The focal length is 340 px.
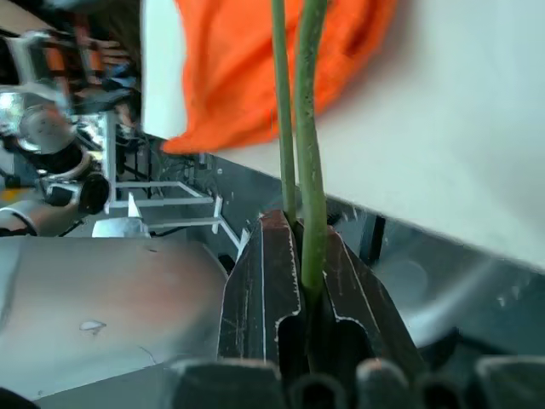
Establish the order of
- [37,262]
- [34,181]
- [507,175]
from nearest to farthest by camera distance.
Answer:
1. [507,175]
2. [37,262]
3. [34,181]

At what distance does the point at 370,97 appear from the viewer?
20.3 centimetres

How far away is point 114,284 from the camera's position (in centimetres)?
27.7

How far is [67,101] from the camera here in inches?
12.14

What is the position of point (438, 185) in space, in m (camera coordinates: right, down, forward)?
(0.088, -0.009, 0.171)

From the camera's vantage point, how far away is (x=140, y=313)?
0.260 m

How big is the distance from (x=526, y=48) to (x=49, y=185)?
480 mm

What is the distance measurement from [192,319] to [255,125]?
0.555 ft

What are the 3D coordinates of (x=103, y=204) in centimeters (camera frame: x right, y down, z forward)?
(-23.9, 0.2, 48.9)

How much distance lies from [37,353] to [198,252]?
17.1cm

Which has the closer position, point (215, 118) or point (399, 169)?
point (399, 169)

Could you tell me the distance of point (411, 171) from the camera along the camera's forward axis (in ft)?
0.605

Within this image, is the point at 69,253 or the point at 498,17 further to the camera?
the point at 69,253

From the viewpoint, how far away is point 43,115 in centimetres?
37.8

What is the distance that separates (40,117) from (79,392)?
303mm

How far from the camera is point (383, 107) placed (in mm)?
196

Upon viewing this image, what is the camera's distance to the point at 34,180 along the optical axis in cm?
41.9
